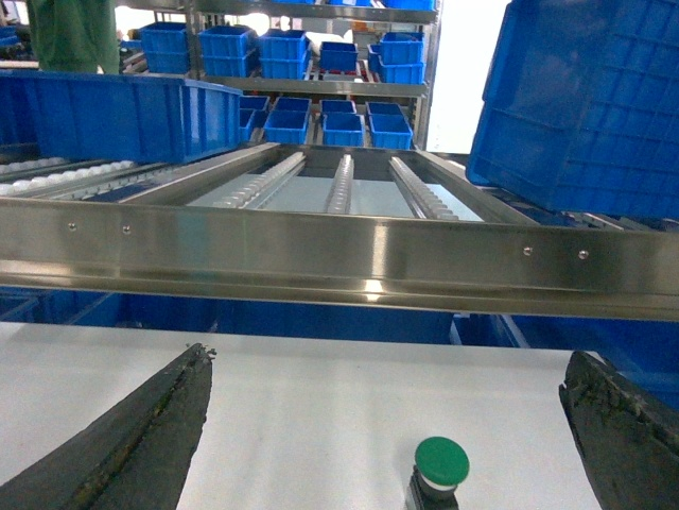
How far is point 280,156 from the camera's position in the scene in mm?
1223

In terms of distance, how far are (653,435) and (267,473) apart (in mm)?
349

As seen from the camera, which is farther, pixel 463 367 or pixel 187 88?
pixel 187 88

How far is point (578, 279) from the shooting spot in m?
0.445

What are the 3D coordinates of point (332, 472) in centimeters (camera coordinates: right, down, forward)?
(-1.2, 17.8, 37.0)

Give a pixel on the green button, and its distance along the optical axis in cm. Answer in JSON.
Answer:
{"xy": [441, 462], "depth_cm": 29.7}

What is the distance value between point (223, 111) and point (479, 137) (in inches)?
27.96

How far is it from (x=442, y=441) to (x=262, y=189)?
1.723 feet

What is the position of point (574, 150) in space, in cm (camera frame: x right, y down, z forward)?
(25.0, -12.8, 46.9)

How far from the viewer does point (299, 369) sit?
479mm

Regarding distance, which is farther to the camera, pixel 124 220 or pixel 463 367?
pixel 463 367

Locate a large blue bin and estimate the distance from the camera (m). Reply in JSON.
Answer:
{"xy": [585, 101], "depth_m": 0.444}

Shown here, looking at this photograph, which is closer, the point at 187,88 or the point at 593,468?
the point at 593,468

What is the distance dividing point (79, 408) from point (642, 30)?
658 mm

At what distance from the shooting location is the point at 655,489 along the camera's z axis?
0.074m

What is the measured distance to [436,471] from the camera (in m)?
0.291

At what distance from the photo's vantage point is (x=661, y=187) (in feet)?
1.664

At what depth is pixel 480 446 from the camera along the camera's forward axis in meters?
0.399

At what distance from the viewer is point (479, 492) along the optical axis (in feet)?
1.172
